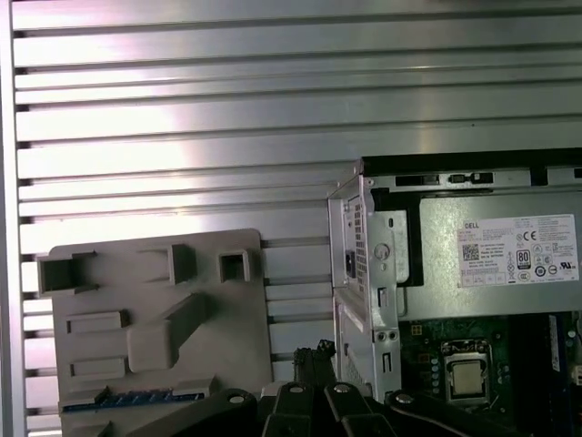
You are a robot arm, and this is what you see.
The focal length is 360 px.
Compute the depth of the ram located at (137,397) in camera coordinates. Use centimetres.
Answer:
35.1 cm.
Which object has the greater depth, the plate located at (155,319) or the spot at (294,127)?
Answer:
The spot at (294,127).
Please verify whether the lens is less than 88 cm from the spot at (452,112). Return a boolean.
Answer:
True
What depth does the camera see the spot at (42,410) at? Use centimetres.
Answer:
37.1 cm.
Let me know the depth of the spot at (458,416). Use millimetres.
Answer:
102 mm.
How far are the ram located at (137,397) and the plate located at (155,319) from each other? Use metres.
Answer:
0.152 m.
